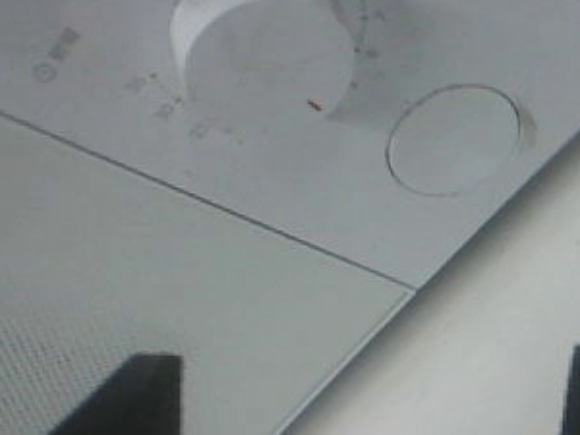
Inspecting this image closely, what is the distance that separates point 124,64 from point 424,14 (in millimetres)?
67

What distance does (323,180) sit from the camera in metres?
0.241

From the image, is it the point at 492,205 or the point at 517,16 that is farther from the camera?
the point at 492,205

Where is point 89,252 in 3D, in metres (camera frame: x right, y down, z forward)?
(-0.049, 0.008, 0.245)

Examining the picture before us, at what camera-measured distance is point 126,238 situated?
0.244 meters

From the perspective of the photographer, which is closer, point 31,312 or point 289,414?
point 31,312

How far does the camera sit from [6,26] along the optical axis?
199 millimetres

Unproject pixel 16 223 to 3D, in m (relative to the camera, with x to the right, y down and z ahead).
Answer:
(-0.064, 0.001, 0.234)

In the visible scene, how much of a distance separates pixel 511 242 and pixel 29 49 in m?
0.144

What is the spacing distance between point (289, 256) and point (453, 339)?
0.058m

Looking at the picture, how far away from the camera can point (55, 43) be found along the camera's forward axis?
0.204 metres

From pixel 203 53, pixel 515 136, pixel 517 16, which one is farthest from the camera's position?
pixel 515 136

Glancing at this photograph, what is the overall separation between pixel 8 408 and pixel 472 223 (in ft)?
0.449

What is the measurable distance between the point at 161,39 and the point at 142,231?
5.5 cm

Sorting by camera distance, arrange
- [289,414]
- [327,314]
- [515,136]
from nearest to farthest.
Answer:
[515,136] < [327,314] < [289,414]

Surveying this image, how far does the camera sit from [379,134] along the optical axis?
0.234m

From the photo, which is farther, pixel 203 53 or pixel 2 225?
pixel 2 225

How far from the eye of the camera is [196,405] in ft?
0.957

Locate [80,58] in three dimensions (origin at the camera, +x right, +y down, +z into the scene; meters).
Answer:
(-0.044, -0.034, 0.207)

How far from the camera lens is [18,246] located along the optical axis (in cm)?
24.0

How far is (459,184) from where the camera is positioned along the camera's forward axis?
25.0 centimetres

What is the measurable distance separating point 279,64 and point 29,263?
88 millimetres

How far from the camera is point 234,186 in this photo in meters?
0.238
